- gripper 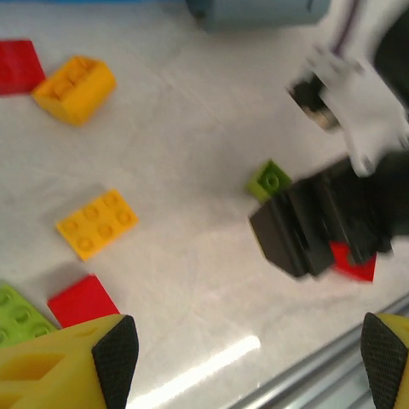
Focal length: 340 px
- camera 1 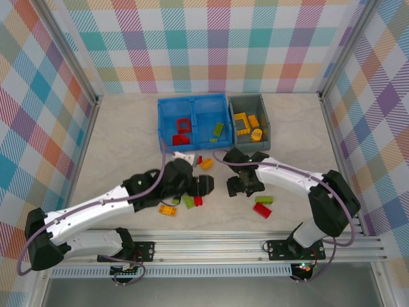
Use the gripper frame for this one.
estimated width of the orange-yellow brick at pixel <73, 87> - 0.054 m
